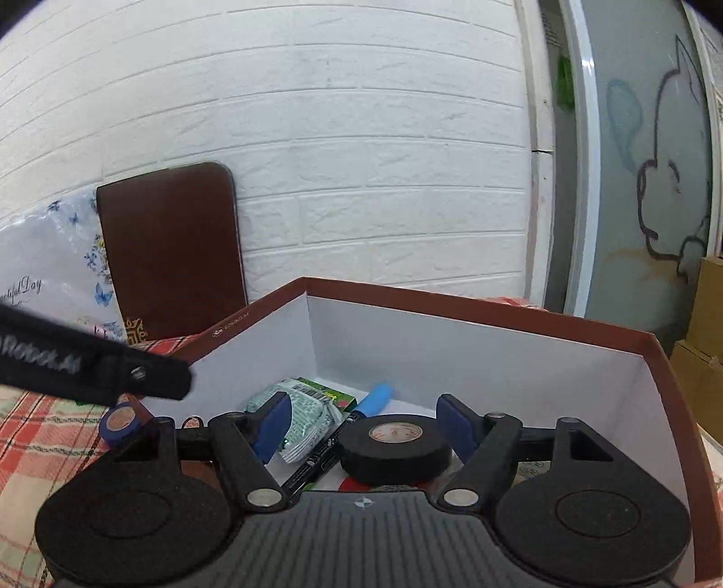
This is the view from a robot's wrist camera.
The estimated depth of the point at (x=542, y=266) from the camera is 524 millimetres.
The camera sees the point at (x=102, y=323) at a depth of 378 millimetres.
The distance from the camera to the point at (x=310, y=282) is 267 millimetres.
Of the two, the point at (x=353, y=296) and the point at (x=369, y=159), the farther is the point at (x=369, y=159).
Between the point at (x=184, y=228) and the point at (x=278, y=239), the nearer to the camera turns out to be the point at (x=184, y=228).
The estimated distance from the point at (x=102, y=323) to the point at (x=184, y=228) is 196 millimetres.
